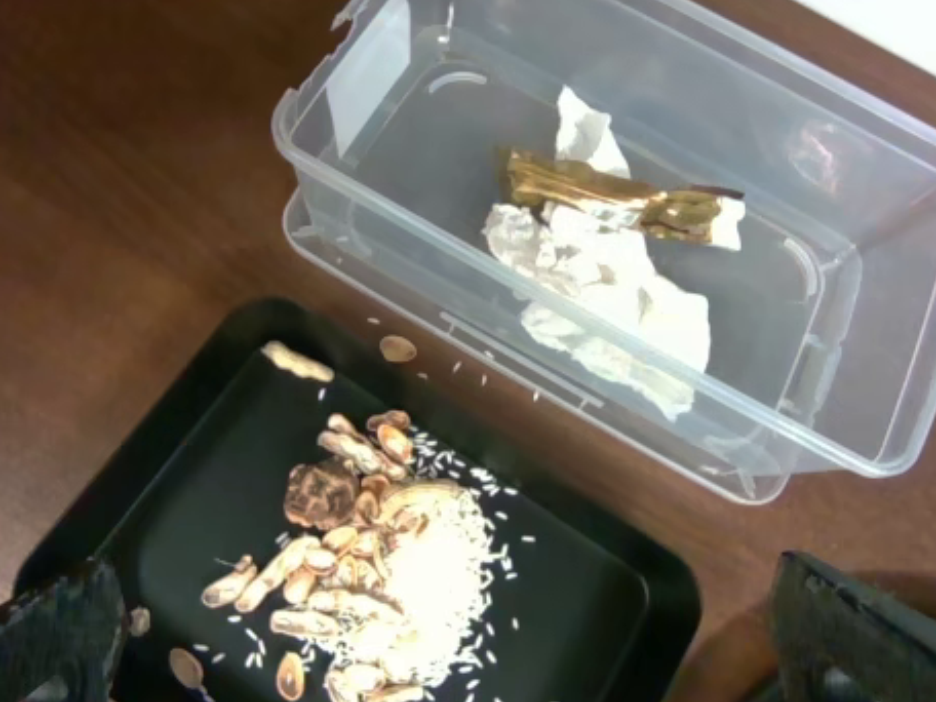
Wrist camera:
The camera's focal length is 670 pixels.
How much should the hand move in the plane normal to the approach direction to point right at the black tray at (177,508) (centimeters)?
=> 13.6 cm to the left / 14.1 cm down
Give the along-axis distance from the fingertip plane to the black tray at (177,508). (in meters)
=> ~0.194 m
